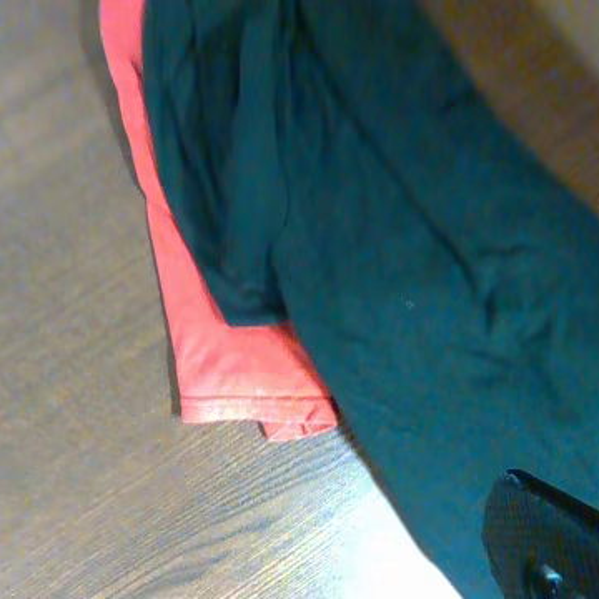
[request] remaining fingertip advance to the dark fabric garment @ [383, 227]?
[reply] I'd say 24.5 centimeters.
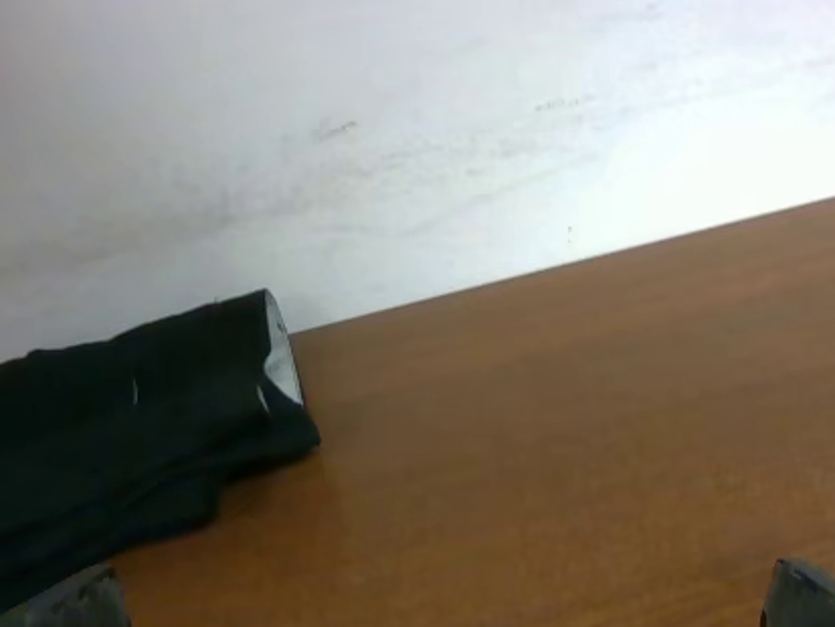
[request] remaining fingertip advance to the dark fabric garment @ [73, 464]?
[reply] I'd say 30.1 centimeters.
